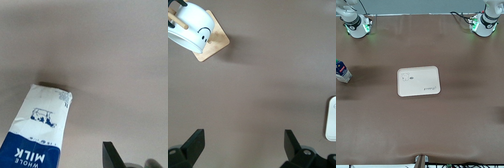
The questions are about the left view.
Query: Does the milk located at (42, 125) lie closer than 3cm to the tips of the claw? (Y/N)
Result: N.
